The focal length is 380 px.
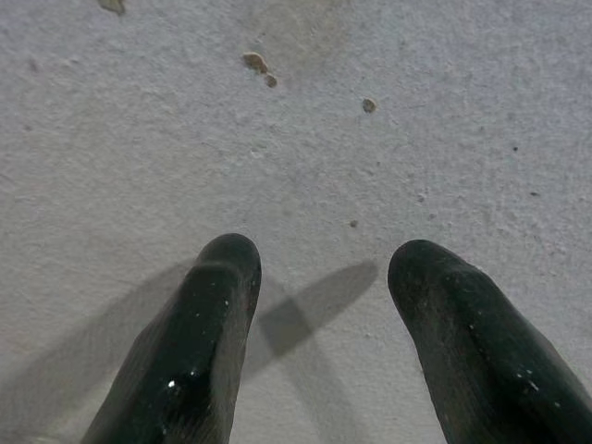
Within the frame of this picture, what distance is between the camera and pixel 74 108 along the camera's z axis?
0.089 meters

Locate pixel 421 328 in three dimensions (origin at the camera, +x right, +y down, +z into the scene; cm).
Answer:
(3.1, 2.7, 9.5)

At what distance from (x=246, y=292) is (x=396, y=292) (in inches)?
1.79

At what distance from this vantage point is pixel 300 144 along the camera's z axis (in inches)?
3.74

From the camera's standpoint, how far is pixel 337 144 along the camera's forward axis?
0.095 metres

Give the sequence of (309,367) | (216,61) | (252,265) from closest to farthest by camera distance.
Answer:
(216,61) < (252,265) < (309,367)

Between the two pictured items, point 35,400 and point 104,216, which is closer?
point 104,216

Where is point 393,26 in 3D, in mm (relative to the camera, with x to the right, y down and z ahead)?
(20, -41, 80)

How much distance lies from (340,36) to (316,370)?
12.0cm

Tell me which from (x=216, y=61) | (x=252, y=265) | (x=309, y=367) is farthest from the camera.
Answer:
(x=309, y=367)

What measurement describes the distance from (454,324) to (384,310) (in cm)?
6.0

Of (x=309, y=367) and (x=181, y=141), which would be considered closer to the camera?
(x=181, y=141)

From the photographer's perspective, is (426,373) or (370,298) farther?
(370,298)

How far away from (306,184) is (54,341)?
0.111 metres

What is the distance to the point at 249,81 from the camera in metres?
0.086

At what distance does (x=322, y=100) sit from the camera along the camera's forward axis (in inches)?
3.49

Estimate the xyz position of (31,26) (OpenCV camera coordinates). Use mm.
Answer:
(-56, -41, 80)

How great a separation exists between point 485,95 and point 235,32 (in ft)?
0.192

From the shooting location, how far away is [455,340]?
6.9 cm

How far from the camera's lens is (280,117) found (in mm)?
91

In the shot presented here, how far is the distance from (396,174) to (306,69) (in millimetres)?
35

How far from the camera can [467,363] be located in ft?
0.212

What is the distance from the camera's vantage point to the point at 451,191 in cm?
10.1
